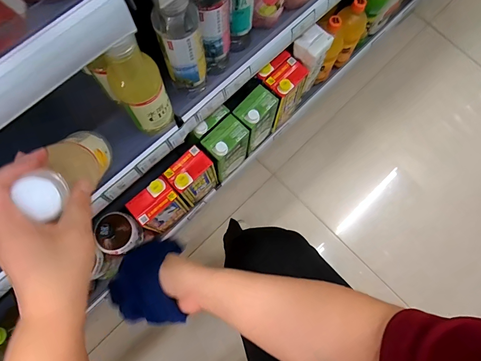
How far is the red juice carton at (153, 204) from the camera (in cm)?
71.5
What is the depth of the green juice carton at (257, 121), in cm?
76.8
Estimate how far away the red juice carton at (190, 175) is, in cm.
72.8
